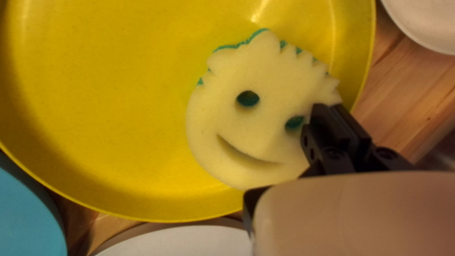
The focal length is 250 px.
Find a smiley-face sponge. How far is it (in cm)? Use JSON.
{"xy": [247, 126], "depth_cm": 15.6}
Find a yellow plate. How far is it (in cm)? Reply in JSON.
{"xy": [104, 94], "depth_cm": 17.4}
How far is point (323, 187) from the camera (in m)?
0.075
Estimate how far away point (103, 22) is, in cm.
15.2
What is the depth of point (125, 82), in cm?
17.3
